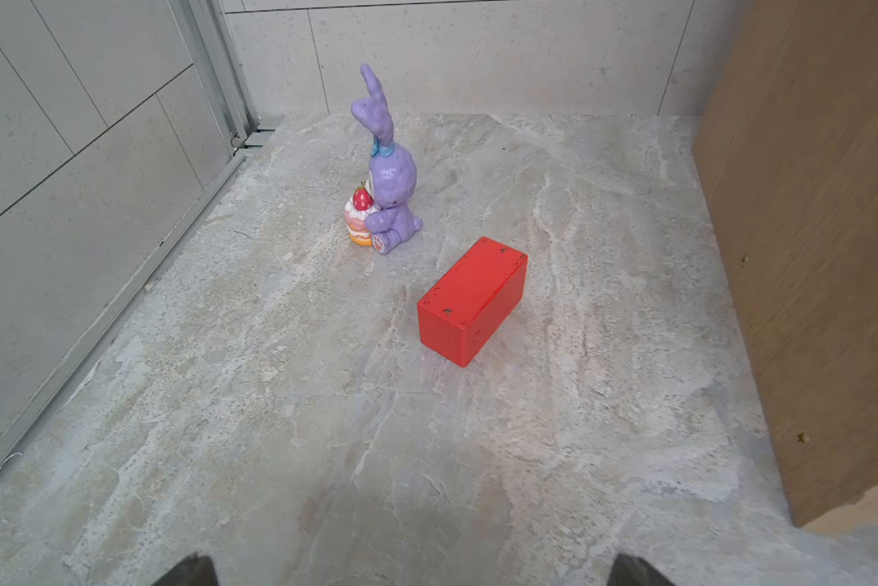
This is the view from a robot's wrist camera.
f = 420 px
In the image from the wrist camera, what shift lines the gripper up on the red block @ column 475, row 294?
Right by 28 millimetres, then up by 12 millimetres
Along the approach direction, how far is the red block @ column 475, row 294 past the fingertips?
122 millimetres
